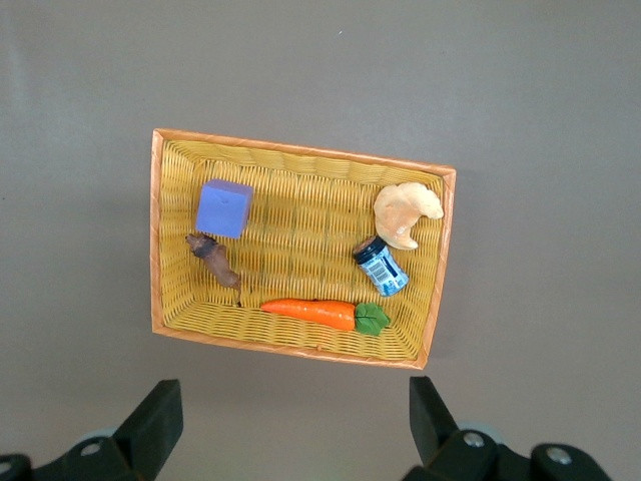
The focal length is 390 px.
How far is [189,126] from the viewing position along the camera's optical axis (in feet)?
1.82

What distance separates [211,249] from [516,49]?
0.50 metres

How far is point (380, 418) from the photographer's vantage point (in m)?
0.63

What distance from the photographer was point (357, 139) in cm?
55.3

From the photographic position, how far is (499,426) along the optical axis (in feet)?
2.07

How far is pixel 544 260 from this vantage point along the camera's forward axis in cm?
57.8

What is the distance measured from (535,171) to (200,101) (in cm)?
49.0

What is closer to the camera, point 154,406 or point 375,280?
point 154,406

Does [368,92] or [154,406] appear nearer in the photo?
[154,406]

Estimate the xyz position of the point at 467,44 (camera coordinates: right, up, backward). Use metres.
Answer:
(0.197, 0.270, -0.526)

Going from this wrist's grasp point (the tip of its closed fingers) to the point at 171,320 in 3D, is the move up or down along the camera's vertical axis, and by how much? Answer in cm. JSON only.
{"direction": "down", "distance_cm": 5.2}

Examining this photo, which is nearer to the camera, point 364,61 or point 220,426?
point 364,61

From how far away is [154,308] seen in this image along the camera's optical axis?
21.06 inches

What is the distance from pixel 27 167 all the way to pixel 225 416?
493 millimetres

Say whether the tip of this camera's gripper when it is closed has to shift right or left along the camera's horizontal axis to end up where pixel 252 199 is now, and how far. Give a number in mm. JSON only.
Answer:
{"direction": "left", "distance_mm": 90}

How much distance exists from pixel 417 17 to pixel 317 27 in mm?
135

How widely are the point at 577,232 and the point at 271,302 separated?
46.7cm

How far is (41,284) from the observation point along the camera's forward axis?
60.6 cm

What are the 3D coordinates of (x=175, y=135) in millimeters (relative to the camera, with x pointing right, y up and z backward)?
(-186, 134, -488)

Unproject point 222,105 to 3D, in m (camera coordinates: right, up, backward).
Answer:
(-0.142, 0.194, -0.550)

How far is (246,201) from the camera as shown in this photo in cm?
51.1

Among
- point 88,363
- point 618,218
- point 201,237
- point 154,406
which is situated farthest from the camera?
point 88,363

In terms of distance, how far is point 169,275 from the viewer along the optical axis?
54.3 cm

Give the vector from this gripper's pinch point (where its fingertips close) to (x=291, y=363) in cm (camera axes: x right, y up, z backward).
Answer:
(-3.9, -13.4, -45.6)

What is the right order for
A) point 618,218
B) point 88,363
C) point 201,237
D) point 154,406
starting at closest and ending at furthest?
point 154,406 < point 201,237 < point 618,218 < point 88,363

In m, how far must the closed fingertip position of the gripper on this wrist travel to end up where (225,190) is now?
0.39

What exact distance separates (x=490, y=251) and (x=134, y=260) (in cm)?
54.1
